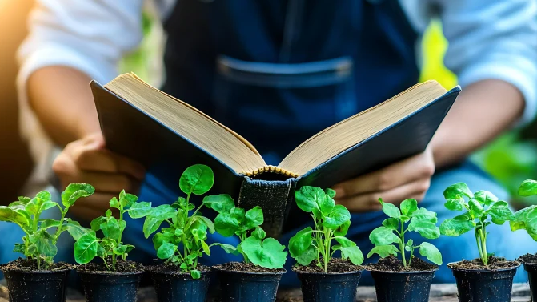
Depth-wise, which is further back, the overall chest pocket or the open book? The overall chest pocket
Say the depth of the dark blue book cover. I need it in centimetres. Round it. 72 cm
I need the length of the overall chest pocket. I need it in centimetres. Round it. 17 cm
